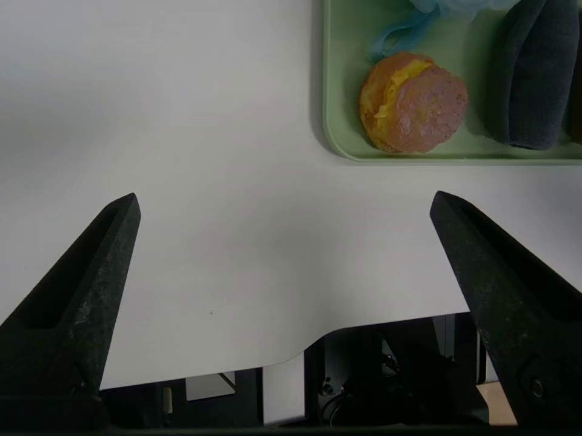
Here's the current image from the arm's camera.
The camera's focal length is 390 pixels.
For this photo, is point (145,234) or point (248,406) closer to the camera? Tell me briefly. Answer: It's point (145,234).
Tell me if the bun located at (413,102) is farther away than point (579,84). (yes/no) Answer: no
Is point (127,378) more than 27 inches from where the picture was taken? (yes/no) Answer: no
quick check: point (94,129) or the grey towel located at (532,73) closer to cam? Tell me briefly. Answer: Going with point (94,129).
